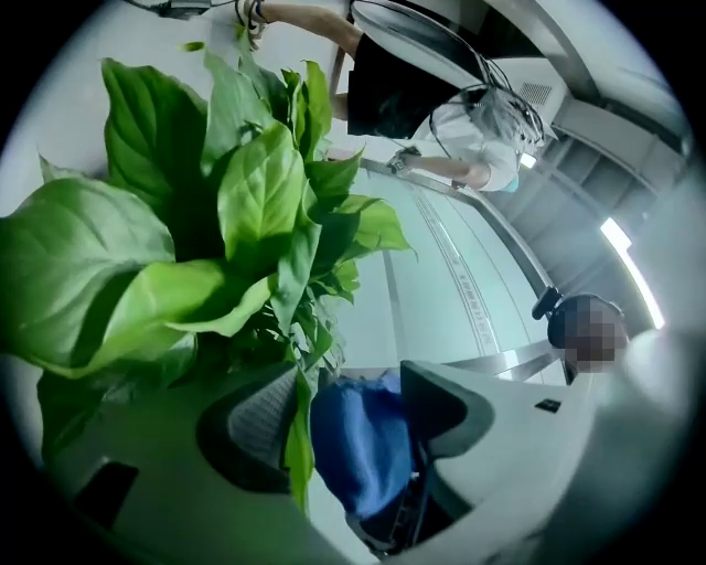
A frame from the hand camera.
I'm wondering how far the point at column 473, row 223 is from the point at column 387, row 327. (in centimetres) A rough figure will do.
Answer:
184cm
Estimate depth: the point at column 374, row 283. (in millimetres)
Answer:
778mm
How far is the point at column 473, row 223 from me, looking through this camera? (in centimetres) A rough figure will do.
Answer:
165cm
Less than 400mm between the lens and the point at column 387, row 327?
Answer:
no
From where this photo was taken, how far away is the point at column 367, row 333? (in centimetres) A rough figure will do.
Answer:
62cm
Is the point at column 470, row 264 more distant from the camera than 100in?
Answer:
no
